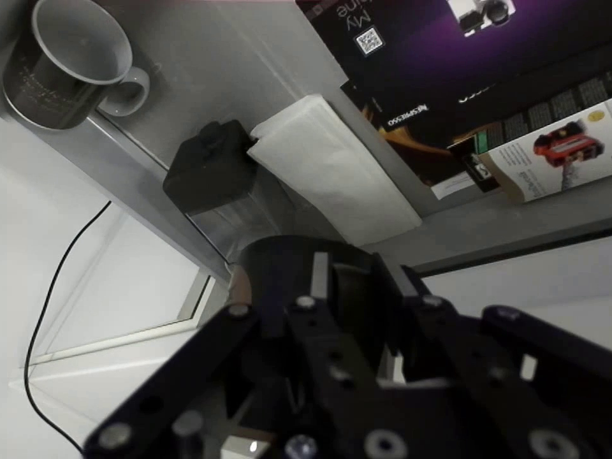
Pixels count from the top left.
Q: The black-lidded container at pixel x=212, y=169 — depth in m? Format: JSON
A: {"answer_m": 0.426}
Q: Which one is closer up, pixel x=317, y=81 or pixel x=56, y=259? Format: JSON
A: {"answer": "pixel x=317, y=81"}
Q: Depth reading at pixel x=299, y=127 in m? Format: JSON
A: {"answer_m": 0.421}
